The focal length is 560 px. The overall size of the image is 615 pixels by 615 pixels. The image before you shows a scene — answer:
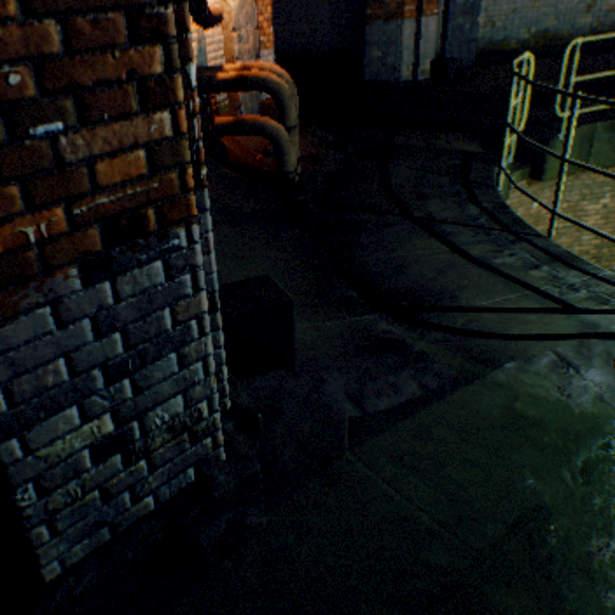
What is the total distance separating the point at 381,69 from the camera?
438 inches

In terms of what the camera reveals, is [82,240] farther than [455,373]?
No

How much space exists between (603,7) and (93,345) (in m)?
13.0

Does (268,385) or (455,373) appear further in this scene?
(455,373)

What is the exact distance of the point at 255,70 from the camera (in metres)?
6.04

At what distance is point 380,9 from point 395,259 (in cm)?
773

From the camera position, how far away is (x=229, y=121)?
601 centimetres

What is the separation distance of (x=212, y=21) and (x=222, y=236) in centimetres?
265

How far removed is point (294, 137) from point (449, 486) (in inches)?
179

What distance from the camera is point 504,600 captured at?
8.41ft

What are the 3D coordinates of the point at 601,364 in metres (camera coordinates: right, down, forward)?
(1.74, 0.33, 3.74)

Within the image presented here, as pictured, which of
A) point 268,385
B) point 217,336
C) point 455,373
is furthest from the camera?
point 455,373

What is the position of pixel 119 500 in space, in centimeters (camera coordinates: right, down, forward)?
(-71, 71, 202)

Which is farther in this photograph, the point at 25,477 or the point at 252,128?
the point at 252,128

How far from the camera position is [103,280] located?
1.66 metres

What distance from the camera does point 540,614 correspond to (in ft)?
8.27

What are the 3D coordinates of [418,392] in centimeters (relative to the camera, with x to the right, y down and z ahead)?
(57, 46, 322)

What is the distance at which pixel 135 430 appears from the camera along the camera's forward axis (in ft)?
6.46

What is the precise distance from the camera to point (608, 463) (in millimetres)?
3254

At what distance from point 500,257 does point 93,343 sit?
13.1 ft

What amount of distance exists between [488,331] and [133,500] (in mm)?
2714

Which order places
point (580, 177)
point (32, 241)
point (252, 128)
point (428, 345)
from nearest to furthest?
point (32, 241)
point (428, 345)
point (252, 128)
point (580, 177)

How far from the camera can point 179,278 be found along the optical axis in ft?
6.21
